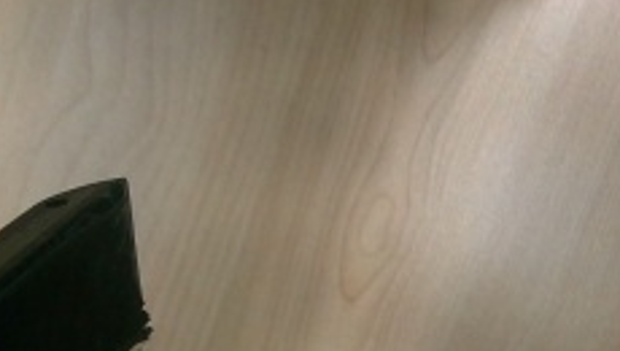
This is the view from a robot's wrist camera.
<question>does the camera sit more than 5.5 in from the surface at (41, 155)
[A] No [B] Yes</question>
<answer>B</answer>
<question>Say the depth of the surface at (152, 346).
[A] 9 in [B] 4 in [C] 20 in</question>
<answer>A</answer>
<question>Give the depth of the surface at (540, 193) relative to the camera.
[A] 9 in [B] 16 in</question>
<answer>A</answer>
<question>Find the distance between the surface at (41, 155) and the surface at (540, 193).
[A] 8 in [B] 12 in</question>
<answer>A</answer>
<question>camera to the surface at (211, 114) distance pls
[A] 4 in [B] 6 in [C] 9 in [D] 2 in</question>
<answer>C</answer>
<question>How far is the surface at (327, 76) from me, looking through this camera?
[A] 9 in [B] 5 in</question>
<answer>A</answer>
